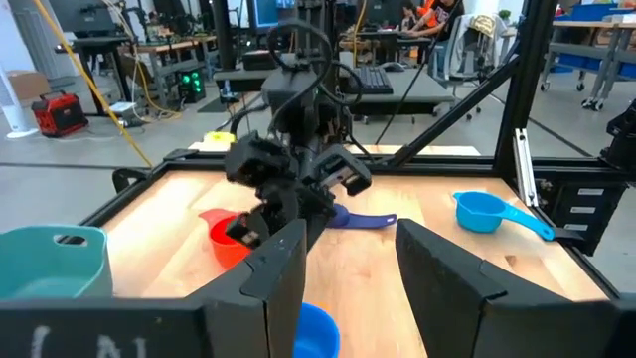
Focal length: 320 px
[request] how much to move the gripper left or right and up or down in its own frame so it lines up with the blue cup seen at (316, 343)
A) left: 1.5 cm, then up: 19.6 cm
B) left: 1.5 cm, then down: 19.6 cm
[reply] B)
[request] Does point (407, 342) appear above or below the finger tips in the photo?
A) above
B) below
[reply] B)
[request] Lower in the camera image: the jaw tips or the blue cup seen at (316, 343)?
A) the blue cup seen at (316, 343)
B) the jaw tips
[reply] A)
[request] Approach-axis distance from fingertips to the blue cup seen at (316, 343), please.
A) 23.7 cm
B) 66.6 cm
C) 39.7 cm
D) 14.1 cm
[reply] D)
